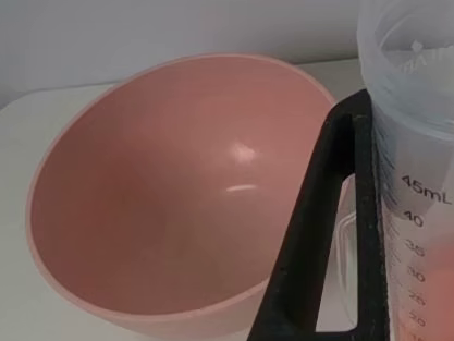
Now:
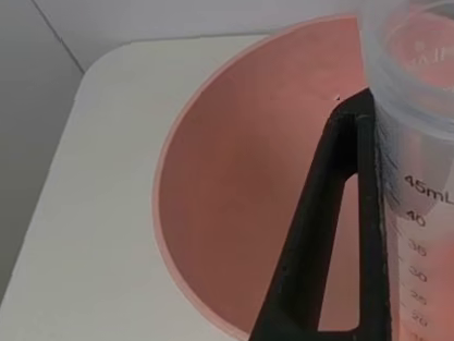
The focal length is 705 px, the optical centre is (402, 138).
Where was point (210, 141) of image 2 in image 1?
[82, 163]
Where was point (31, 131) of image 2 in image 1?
out of view
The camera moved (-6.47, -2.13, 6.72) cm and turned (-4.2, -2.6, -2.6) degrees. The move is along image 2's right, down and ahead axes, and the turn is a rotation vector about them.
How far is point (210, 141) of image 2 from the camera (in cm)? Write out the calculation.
Match in image 1: (82, 163)
Lens distortion: small
With the camera's turn undone = (82, 163) rotated by (4.2, 2.6, 2.6) degrees = (120, 98)
Shift in x = 120 − 210 = -90 px
Pixels from centre = 120 − 402 = -282 px
Depth = (focal length × move right − pixels from centre × move ahead) ÷ shift = (705 × (-6.47) − (-282) × 6.72) ÷ (-90) = (-4561.35 − (-1895.04)) ÷ (-90) = -2666.31 ÷ (-90) = 29.6 cm
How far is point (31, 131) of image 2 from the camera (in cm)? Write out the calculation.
Match in image 1: out of view, so can't triangulate
Depth ≈ 45.7 cm
